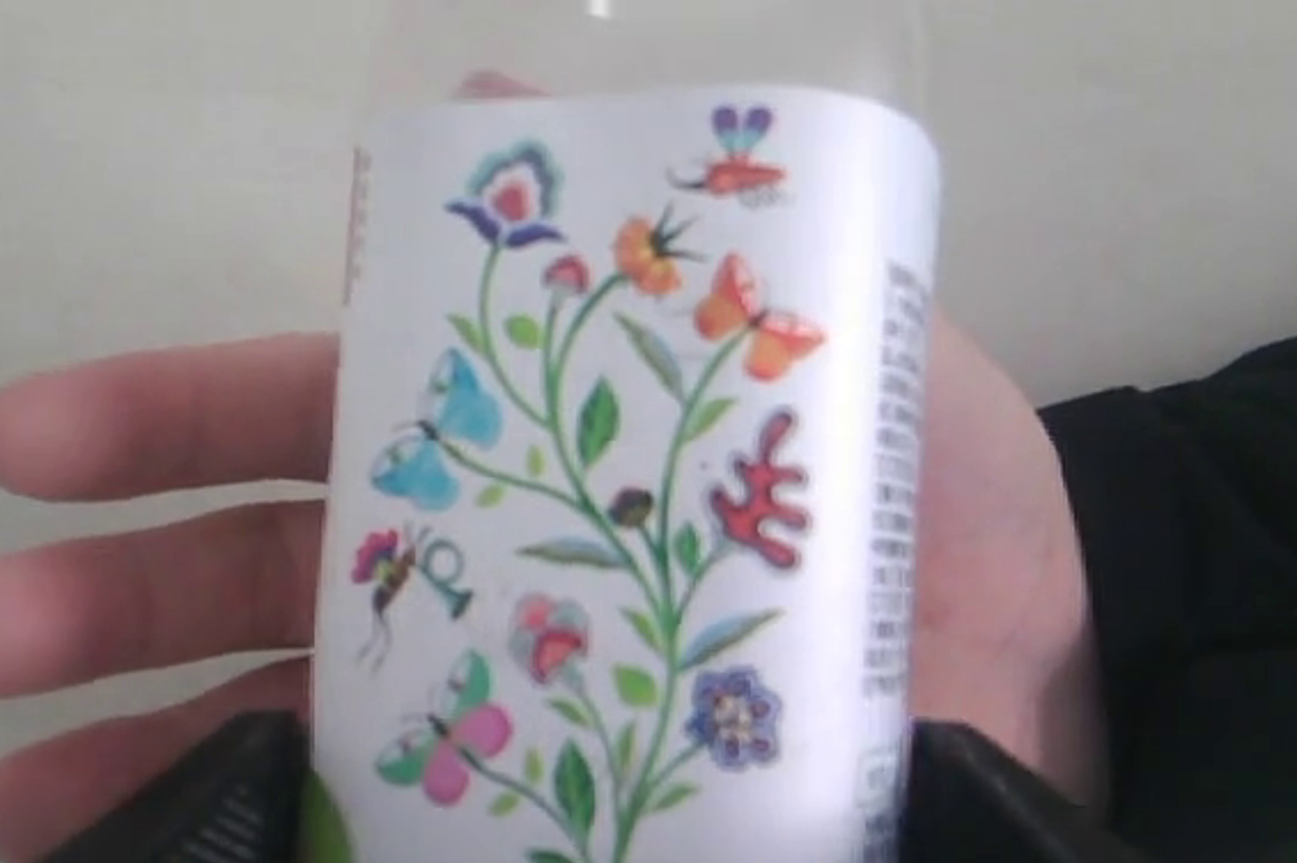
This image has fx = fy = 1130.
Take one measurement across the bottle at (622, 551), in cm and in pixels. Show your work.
True span ≈ 5.4 cm
Endpoints: (327, 532), (911, 571)
Span in pixels = √((911 - 327)² + (571 - 532)²) = 585 px
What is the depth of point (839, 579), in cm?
9.7
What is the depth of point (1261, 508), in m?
0.18
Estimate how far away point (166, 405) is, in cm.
13.8
